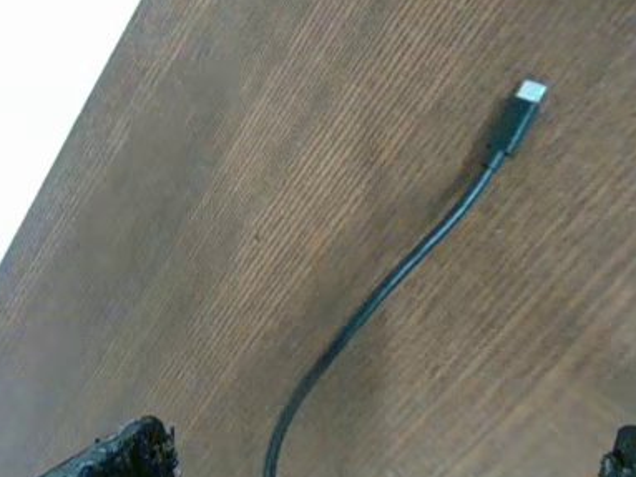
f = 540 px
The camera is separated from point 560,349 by 17.1 centimetres.
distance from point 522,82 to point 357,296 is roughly 9.8 centimetres
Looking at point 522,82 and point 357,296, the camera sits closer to point 522,82.
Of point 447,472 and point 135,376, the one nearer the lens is point 447,472.
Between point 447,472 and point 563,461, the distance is 4.2 centimetres.
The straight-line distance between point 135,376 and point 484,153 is 18.8 centimetres.
